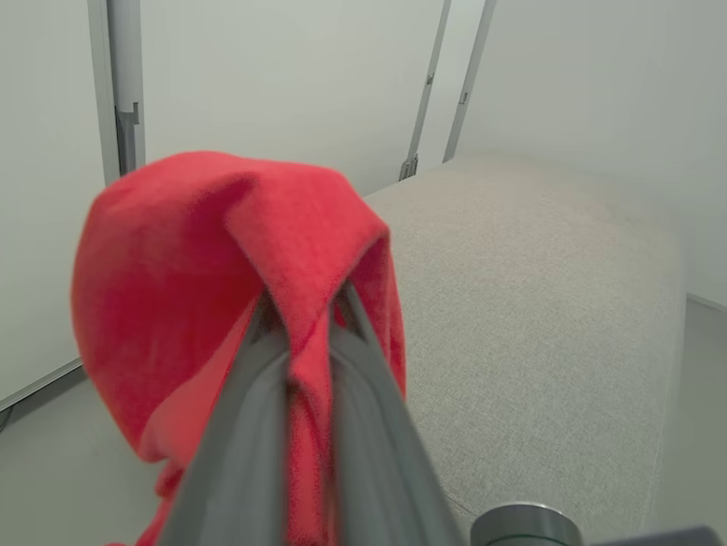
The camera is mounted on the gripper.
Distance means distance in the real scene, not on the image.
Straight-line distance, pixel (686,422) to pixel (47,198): 1.225 m.
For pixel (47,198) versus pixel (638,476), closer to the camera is pixel (638,476).
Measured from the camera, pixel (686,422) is 0.986 m away.
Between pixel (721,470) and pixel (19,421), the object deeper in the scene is pixel (721,470).
